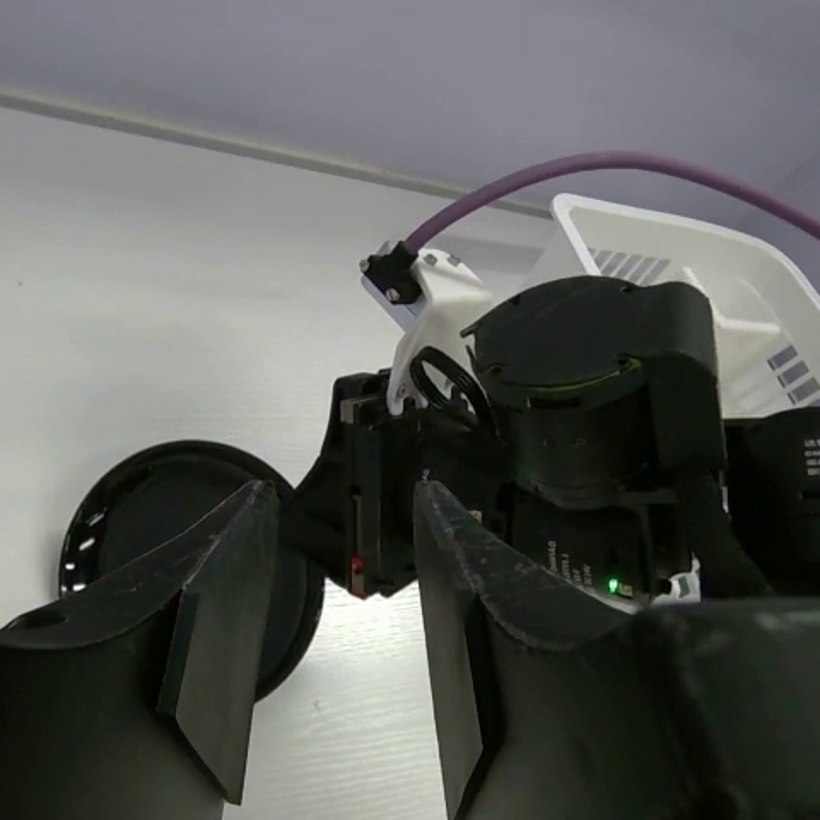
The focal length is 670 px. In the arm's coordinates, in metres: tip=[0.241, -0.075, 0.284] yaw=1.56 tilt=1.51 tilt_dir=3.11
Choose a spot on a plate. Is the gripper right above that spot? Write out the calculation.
Plate: at (151, 515)
Where the gripper would land: (166, 725)
Gap right in the picture ≈ -0.030 m
Gap up in the picture ≈ 0.120 m
Picture right, in the arm's axes = (cos(yaw), sin(yaw)) = (cos(1.56), sin(1.56)) = (0.011, 1.000)
Picture up, in the arm's axes = (-sin(yaw), cos(yaw)) = (-1.000, 0.011)
Move = gap right × picture right + gap up × picture up = -0.030 × (0.011, 1.000) + 0.120 × (-1.000, 0.011) = (-0.120, -0.029) m
Goal = tip + move = (0.241, -0.075) + (-0.120, -0.029) = (0.121, -0.104) m
Distance to move = √((-0.120)² + (-0.029)²) = 0.123 m
Lined up (within 0.02 m)? 0.123 ≥ 0.02, so no
